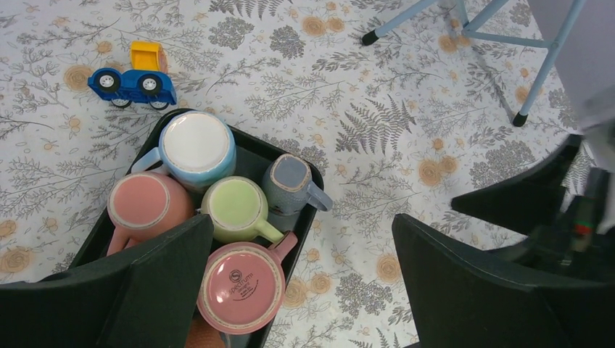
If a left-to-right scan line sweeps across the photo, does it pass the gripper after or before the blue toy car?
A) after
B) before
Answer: A
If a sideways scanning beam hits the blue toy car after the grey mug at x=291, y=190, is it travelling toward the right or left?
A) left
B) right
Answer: A
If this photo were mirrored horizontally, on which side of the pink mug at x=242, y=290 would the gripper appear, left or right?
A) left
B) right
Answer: A
